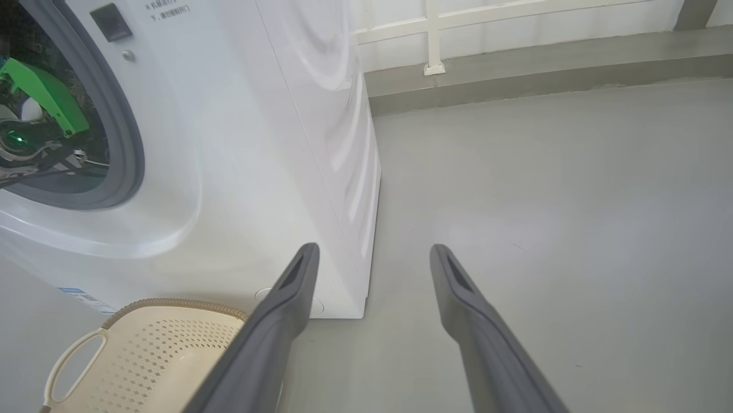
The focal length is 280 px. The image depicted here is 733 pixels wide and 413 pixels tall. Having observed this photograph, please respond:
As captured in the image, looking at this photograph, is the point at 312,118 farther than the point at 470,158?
No

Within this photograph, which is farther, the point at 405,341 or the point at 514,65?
the point at 514,65

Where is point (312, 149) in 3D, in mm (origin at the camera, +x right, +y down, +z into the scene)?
(-56, -84, 296)

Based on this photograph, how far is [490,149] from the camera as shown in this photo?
0.77 meters

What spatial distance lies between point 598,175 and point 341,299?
64.9 cm

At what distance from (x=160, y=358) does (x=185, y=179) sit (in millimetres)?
387

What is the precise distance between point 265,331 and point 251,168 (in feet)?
0.71

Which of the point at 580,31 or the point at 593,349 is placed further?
the point at 580,31

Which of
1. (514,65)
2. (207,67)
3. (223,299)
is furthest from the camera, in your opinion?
(514,65)

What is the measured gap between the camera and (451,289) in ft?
0.28

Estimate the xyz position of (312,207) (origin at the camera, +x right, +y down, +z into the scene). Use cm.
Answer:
(-5.5, -2.3, 29.4)

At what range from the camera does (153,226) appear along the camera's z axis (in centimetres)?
36.4

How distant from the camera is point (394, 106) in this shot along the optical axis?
1002 millimetres

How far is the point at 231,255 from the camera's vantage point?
0.36 meters

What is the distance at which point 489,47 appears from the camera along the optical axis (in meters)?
1.04

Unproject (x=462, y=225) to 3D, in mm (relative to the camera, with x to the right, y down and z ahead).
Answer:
(210, -9, 609)

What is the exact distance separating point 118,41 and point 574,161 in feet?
2.77

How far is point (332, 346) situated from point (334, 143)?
33.3cm

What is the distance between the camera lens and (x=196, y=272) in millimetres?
406

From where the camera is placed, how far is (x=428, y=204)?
2.208 feet

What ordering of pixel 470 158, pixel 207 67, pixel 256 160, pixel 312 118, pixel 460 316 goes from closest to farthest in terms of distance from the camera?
pixel 460 316, pixel 207 67, pixel 256 160, pixel 312 118, pixel 470 158

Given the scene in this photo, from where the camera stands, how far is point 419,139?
876 millimetres

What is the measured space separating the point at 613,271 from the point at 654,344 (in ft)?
0.42
